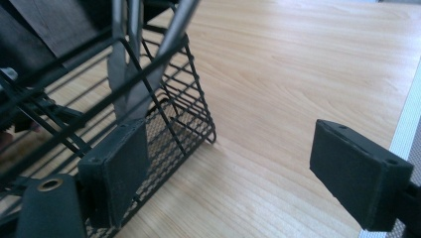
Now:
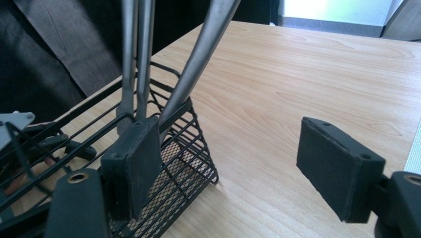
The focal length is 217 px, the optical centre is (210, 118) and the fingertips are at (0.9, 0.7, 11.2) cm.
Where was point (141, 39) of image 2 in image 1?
out of view
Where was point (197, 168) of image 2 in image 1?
[196, 128]
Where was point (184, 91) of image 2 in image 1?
[180, 26]
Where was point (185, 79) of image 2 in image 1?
[180, 14]
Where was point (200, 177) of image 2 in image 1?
[197, 136]
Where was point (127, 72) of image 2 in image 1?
[119, 16]
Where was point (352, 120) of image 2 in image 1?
[349, 78]
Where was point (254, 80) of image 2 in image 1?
[249, 46]
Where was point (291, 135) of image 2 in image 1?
[288, 95]
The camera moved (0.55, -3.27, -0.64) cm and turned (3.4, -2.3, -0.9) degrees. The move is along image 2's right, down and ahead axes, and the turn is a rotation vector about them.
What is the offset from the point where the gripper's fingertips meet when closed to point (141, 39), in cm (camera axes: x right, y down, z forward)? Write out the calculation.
In image 1: out of view, so can't triangulate
Depth by eye: about 15.4 cm
Right of the camera = (x - centre x) * depth / focal length = (141 - 210) * 15.4 / 217 = -4.9 cm
Down from the camera = (y - centre y) * depth / focal length = (39 - 118) * 15.4 / 217 = -5.6 cm
Offset = (right, down, depth) - fingertips = (-4.9, -5.6, 15.4) - (0.9, 0.7, 11.2) = (-5.8, -6.3, 4.2) cm
If I closed now, would that point be between the fingertips? no
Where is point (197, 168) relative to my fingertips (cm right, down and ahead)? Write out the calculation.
In image 1: (196, 128)
Lens distortion: small
Without the rotation = (196, 128) rotated by (-3.4, 2.3, 0.9) degrees = (204, 141)
Parallax in y = 141 - 168 = -27 px
Pixels from centre = 141 - 118 = 23 px
Depth = (focal length * move down - pixels from centre * move ahead) / parallax = (217 * (-3.27) - 23 * (-0.64)) / (-27) = (-709.59 - (-14.72)) / (-27) = -694.87 / (-27) = 25.7 cm
Right of the camera = (x - centre x) * depth / focal length = (197 - 210) * 25.7 / 217 = -1.5 cm
Down from the camera = (y - centre y) * depth / focal length = (168 - 118) * 25.7 / 217 = 5.9 cm
Offset = (right, down, depth) - fingertips = (-1.5, 5.9, 25.7) - (0.9, 0.7, 11.2) = (-2.4, 5.2, 14.5) cm
If I closed now, would that point be between the fingertips? no
